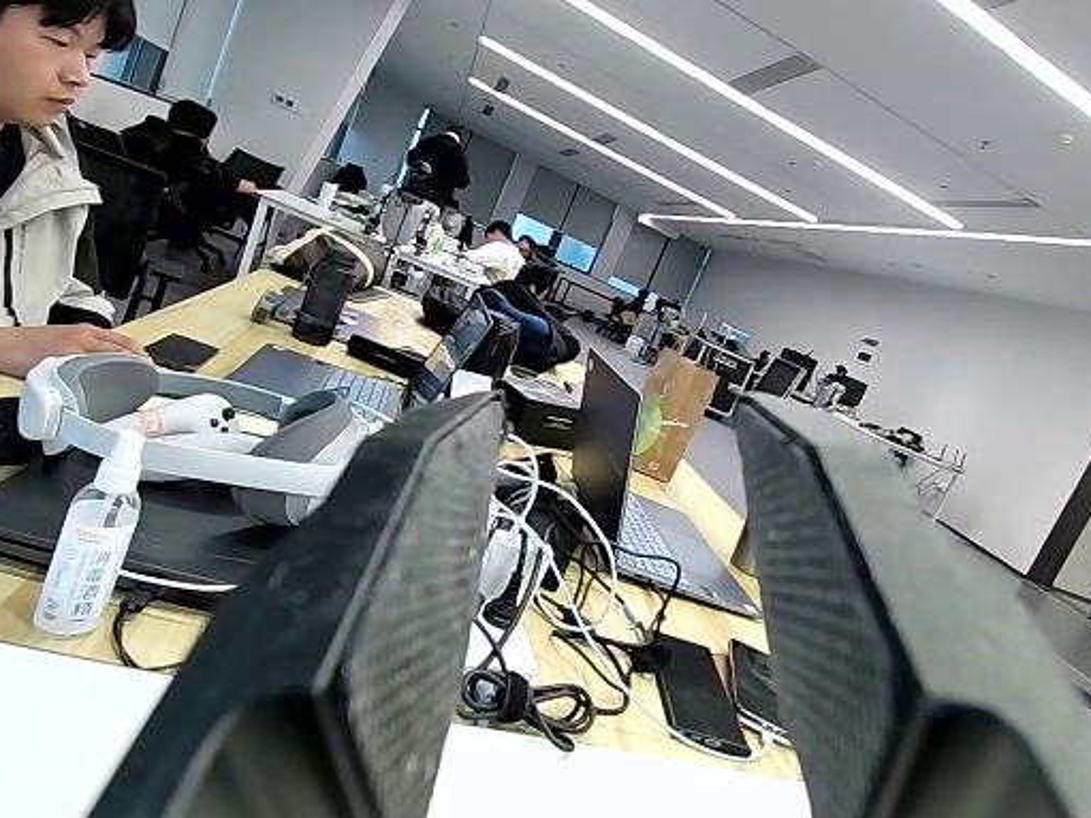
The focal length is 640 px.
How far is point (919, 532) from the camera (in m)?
0.064
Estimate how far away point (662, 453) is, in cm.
149.1
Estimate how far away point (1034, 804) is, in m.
0.047
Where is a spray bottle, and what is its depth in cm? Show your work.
Pixel: (92, 539)
Edges: (58, 635), (136, 427)
Apparent span = √((136 − 58)² + (635 − 427)²) = 222 px
Actual span ≈ 14.5 cm
Distance from the camera = focal length × actual span / apparent span = 640 × 14.5 / 222 = 41.8 cm
